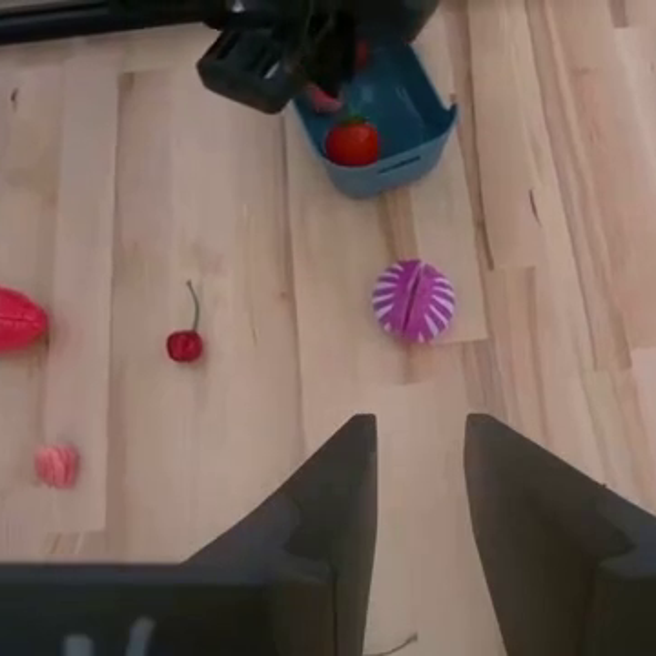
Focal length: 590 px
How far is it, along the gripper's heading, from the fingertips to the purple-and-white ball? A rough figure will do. approx. 0.28 meters
